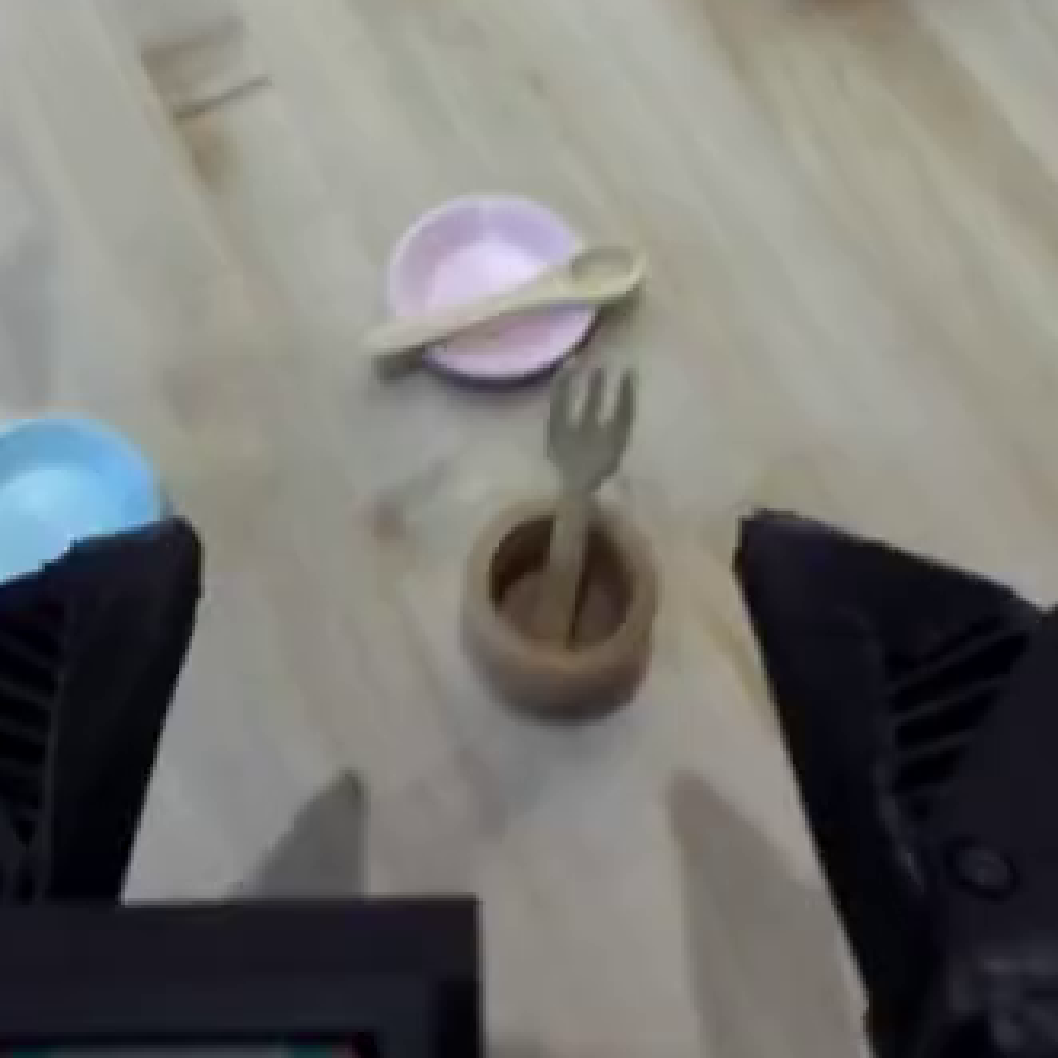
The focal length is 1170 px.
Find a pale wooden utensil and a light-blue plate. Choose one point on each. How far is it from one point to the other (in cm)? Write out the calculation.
Pale wooden utensil: at (599, 276), depth ≈ 43.7 cm
Light-blue plate: at (46, 487), depth ≈ 41.1 cm
Offset across the image ≈ 21.2 cm
Depth offset = 43.7 - 41.1 = 2.6 cm
Total distance = √(offset across the image² + depth offset²) = √(21.2² + 2.6²) = 21.4 cm
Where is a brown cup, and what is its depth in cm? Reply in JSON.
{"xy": [564, 679], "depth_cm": 34.1}
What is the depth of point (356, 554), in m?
0.410
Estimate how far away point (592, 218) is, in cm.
46.6
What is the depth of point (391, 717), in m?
0.389
